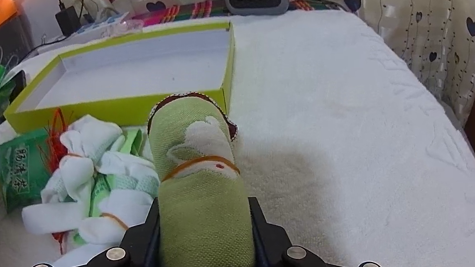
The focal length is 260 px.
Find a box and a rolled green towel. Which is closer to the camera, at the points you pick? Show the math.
Box: pixel (121, 107), depth ≈ 21.5 cm
Rolled green towel: pixel (204, 194), depth ≈ 9.8 cm
Depths: 9.8 < 21.5
Answer: rolled green towel
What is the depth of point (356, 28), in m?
0.304
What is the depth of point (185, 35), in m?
0.306
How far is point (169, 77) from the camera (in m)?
0.277
